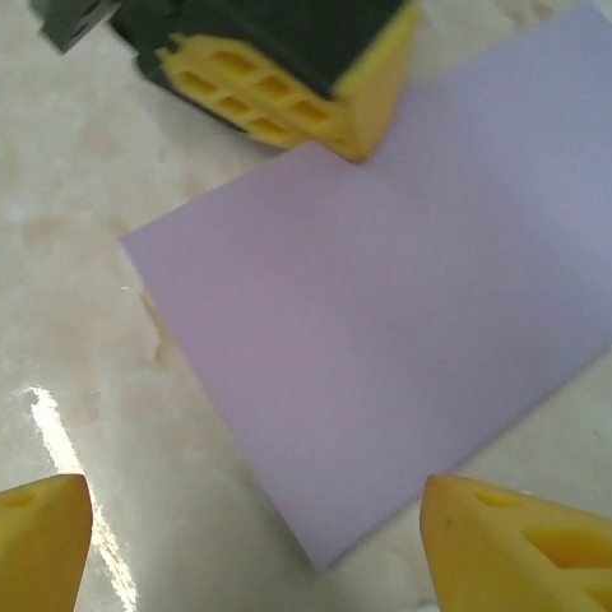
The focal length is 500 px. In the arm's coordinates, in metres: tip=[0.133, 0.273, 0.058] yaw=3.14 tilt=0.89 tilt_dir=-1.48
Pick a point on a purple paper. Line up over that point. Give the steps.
Purple paper: pixel (371, 315)
Where the gripper would land: (275, 514)
Gap right in the image ≈ 0.032 m
Gap up in the image ≈ 0.058 m
Image right, in the arm's axes = (cos(yaw), sin(yaw)) = (cos(3.14), sin(3.14)) = (-1.000, 0.002)
Image up, in the arm's axes = (-sin(yaw), cos(yaw)) = (-0.002, -1.000)
Move = gap right × image right + gap up × image up = 0.032 × (-1.000, 0.002) + 0.058 × (-0.002, -1.000) = (-0.032, -0.058) m
Target = tip + move = (0.133, 0.273) + (-0.032, -0.058) = (0.101, 0.215) m
Length of the move = √((-0.032)² + (-0.058)²) = 0.066 m
Already lined up (within 0.02 m)? 0.066 ≥ 0.02, so no
